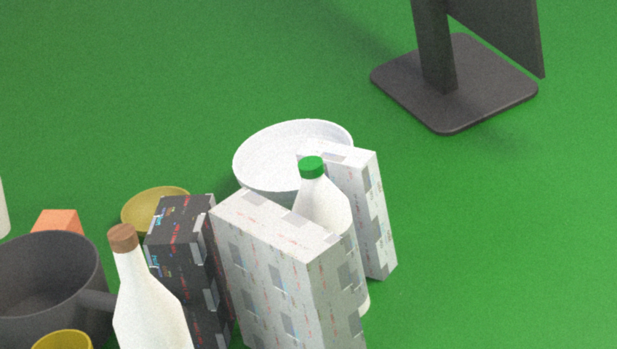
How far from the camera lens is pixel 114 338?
212.0 centimetres

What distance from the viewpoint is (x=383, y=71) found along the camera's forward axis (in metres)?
2.486

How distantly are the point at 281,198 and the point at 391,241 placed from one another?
0.170m

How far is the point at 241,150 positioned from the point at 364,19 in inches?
17.38

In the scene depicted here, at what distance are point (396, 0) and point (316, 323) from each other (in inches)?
35.29

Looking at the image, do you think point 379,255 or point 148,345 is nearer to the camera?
point 148,345

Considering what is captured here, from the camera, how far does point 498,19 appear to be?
2.211m

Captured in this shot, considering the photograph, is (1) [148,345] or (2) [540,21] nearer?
(1) [148,345]

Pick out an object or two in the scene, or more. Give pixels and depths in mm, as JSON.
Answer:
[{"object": "box", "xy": [285, 276], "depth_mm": 1888}]

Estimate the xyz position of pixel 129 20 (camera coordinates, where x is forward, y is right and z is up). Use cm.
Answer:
(277.0, -29.0, 24.9)

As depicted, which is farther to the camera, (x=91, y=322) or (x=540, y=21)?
(x=540, y=21)

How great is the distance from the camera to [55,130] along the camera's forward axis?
2539 mm

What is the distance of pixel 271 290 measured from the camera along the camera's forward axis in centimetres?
193.3

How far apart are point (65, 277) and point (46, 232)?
0.073 metres

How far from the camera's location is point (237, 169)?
2.266m

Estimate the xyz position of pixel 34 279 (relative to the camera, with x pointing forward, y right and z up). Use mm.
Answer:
(2204, -352, -135)

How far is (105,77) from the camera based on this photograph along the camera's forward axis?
2638mm

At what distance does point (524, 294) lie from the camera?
6.708 feet
